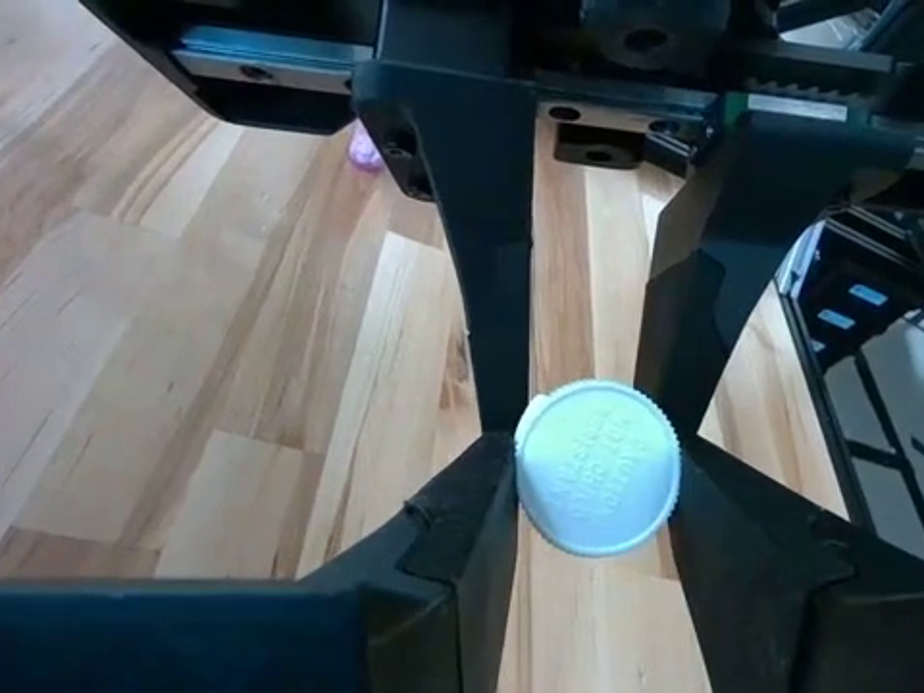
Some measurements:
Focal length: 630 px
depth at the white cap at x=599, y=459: 9.1cm
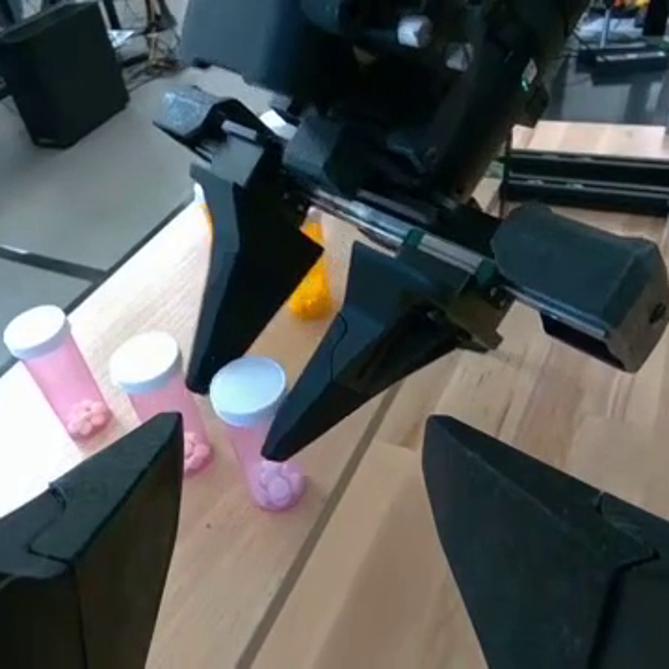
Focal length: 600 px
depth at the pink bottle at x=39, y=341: 24.3cm
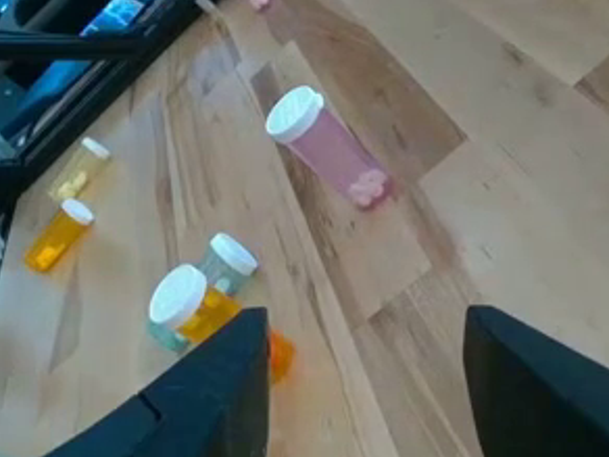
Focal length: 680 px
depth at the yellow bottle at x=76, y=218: 54.6cm
